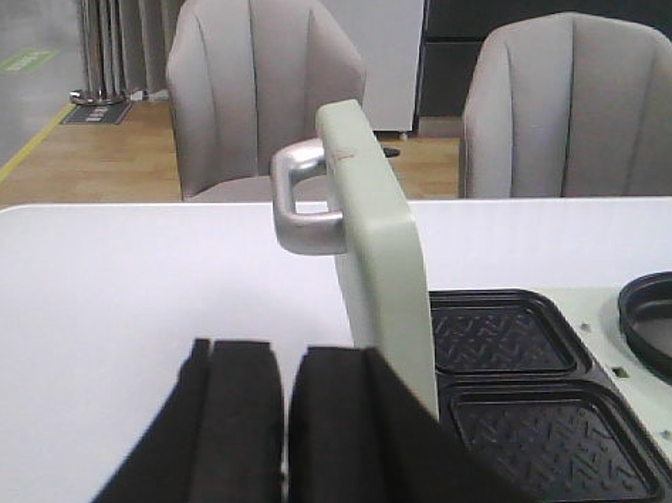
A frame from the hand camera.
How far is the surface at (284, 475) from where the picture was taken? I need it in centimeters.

9.4cm

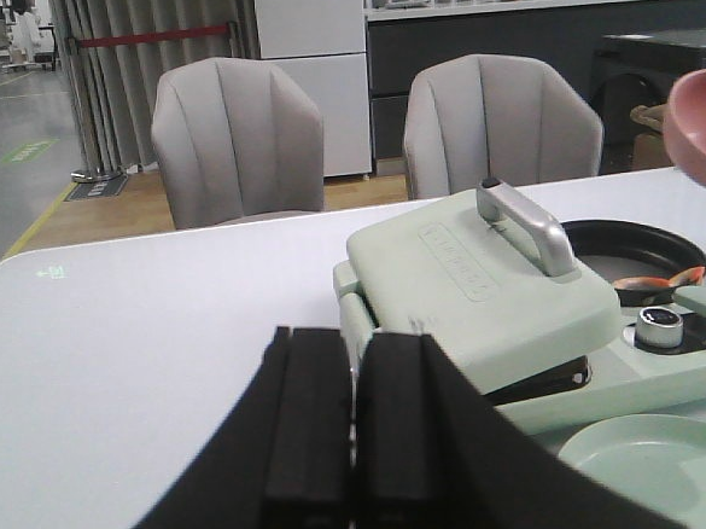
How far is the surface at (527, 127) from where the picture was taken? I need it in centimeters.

143.3cm

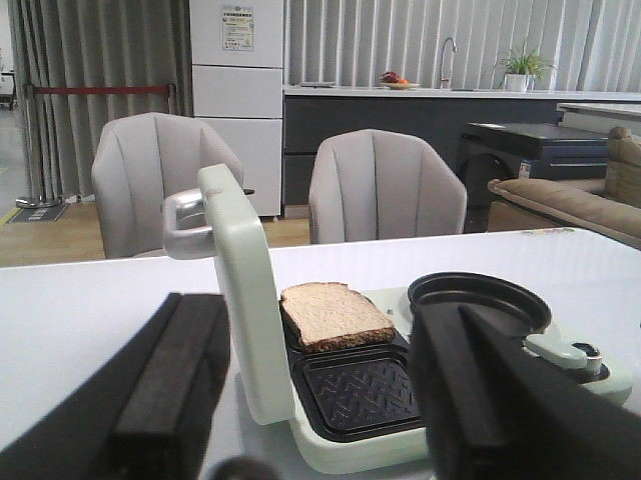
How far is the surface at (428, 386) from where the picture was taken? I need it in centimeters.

10.0cm

